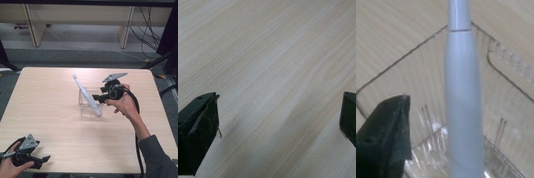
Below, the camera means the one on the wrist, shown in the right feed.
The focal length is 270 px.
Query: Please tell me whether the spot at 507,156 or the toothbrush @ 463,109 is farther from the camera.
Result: The spot at 507,156
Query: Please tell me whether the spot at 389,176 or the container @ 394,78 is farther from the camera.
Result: The container @ 394,78
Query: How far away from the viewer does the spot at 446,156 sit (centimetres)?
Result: 24.8 centimetres
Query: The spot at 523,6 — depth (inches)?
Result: 14.1 inches
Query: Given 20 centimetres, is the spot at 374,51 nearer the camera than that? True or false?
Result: False
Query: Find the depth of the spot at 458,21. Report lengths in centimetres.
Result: 17.1 centimetres
